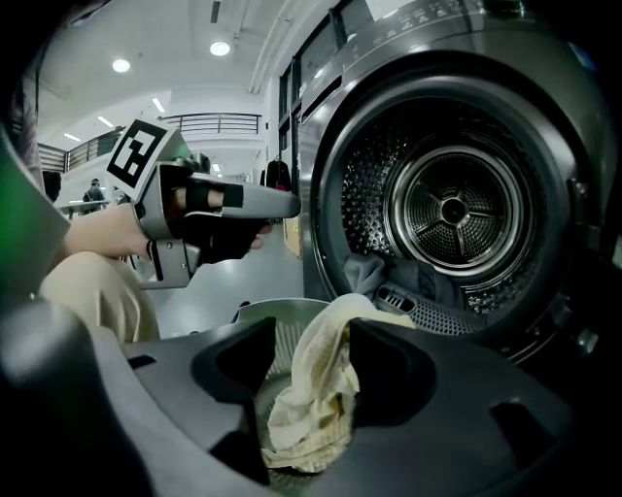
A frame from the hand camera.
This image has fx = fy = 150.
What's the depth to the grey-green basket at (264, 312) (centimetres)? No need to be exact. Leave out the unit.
30

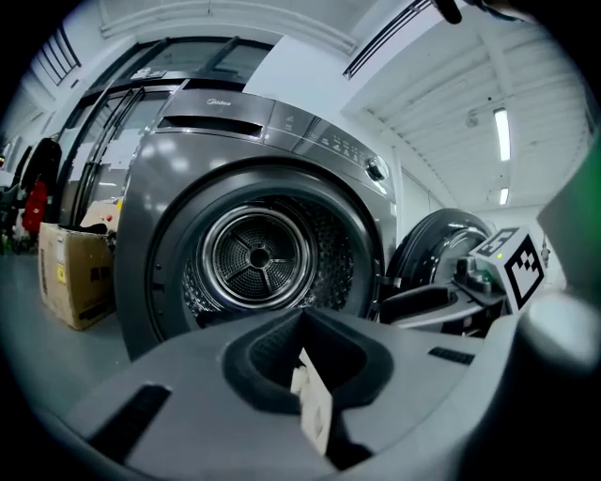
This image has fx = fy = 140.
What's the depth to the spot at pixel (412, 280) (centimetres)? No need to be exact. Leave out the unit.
27

